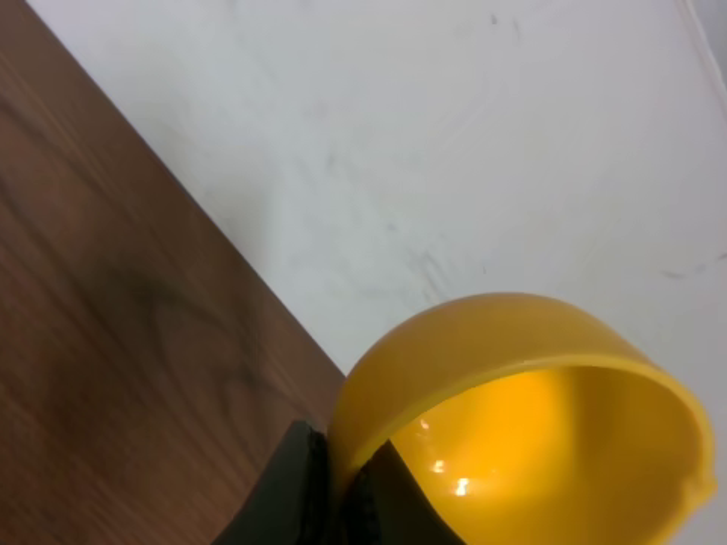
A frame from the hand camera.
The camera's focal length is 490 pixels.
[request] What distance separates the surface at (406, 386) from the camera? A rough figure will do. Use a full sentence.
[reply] The surface at (406, 386) is at a depth of 8 centimetres.
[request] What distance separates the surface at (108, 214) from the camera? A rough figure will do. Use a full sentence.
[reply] The surface at (108, 214) is at a depth of 35 centimetres.
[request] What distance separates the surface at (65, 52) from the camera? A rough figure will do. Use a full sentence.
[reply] The surface at (65, 52) is at a depth of 37 centimetres.
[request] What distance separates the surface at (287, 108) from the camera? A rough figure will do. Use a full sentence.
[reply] The surface at (287, 108) is at a depth of 35 centimetres.
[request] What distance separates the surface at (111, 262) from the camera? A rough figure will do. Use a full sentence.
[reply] The surface at (111, 262) is at a depth of 34 centimetres.
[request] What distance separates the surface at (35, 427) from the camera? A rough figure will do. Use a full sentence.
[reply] The surface at (35, 427) is at a depth of 27 centimetres.
